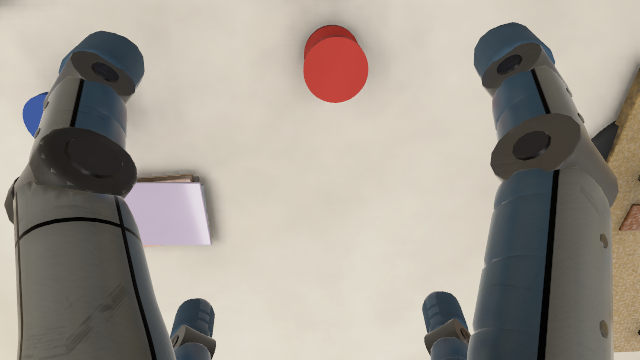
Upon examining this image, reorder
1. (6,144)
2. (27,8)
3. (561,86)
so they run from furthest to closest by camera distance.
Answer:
(6,144)
(27,8)
(561,86)

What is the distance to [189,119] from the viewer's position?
36.7cm

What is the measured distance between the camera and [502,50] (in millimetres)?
84

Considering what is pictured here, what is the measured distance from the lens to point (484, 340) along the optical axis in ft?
0.15

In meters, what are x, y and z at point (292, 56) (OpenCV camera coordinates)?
(-0.026, -0.117, 0.337)

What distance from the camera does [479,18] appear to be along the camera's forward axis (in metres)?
0.33

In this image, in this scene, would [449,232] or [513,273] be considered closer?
[513,273]

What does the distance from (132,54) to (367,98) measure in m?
0.29

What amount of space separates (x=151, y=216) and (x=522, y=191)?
423 millimetres

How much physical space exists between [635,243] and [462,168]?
0.850ft

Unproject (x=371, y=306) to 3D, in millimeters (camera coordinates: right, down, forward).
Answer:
(76, 187, 527)

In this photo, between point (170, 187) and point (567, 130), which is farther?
point (170, 187)

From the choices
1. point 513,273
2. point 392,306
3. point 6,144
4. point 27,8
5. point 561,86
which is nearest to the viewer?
point 513,273

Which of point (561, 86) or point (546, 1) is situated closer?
point (561, 86)

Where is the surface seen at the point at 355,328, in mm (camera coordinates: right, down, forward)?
(55, 230, 553)

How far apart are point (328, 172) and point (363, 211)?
0.07 meters

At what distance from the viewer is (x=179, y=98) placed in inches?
14.00

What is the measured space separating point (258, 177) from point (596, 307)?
1.235ft

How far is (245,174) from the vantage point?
403mm

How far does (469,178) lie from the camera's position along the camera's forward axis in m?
0.41

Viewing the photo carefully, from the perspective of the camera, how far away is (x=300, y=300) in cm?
51.6

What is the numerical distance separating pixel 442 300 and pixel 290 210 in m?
0.30

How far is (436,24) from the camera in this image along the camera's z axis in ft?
1.07
